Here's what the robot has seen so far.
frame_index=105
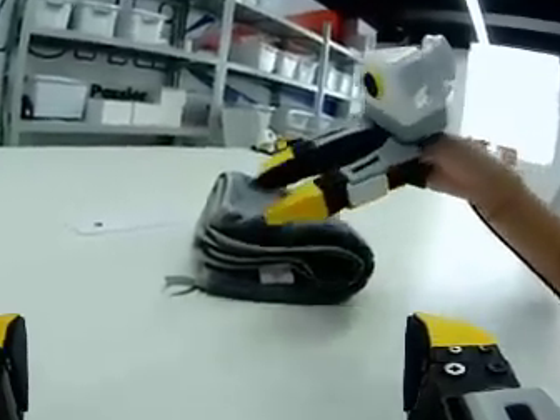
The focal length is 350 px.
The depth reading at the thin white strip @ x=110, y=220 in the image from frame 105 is 42 centimeters.
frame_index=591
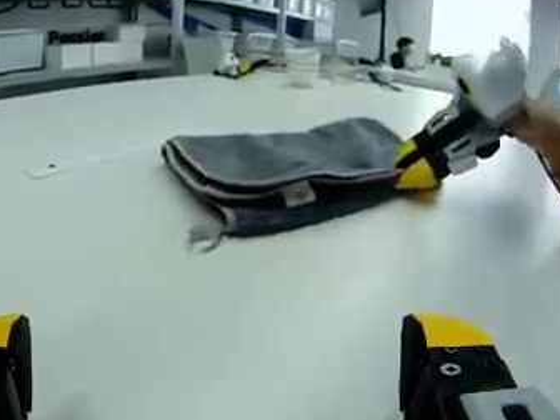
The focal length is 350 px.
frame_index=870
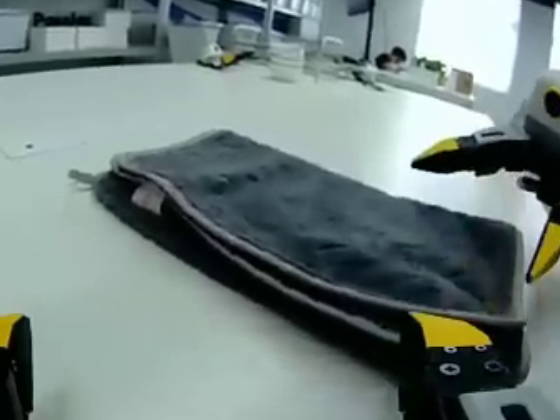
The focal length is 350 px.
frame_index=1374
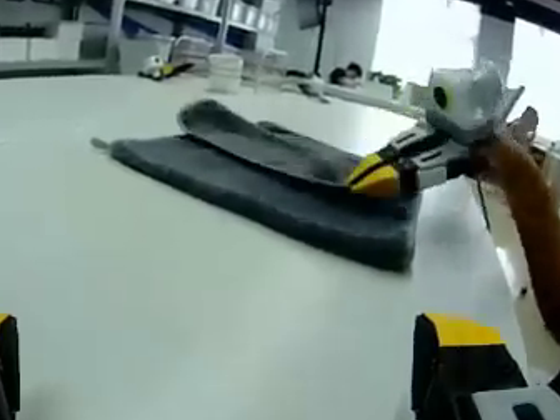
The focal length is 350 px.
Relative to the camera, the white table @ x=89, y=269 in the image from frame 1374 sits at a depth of 20 centimeters.
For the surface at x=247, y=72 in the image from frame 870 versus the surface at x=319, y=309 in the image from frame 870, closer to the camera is the surface at x=319, y=309 in the image from frame 870.
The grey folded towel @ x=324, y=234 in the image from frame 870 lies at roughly 23 centimeters from the camera.
